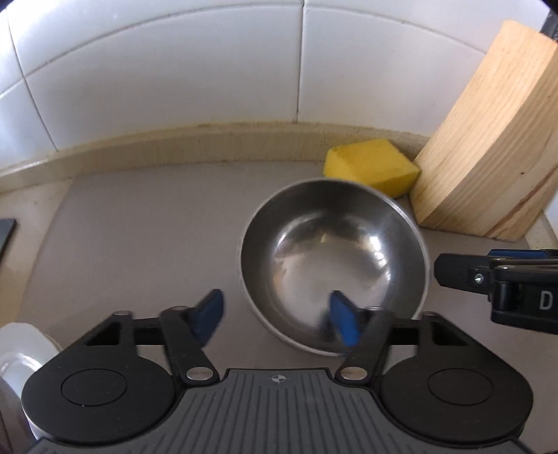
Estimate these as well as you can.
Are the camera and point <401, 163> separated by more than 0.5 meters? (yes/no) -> no
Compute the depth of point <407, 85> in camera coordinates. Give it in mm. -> 202 millimeters
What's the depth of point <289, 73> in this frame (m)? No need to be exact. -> 0.20 meters
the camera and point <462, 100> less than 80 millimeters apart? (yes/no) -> no
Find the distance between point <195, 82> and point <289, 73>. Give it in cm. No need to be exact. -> 9 centimeters
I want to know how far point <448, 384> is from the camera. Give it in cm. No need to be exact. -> 5 centimeters
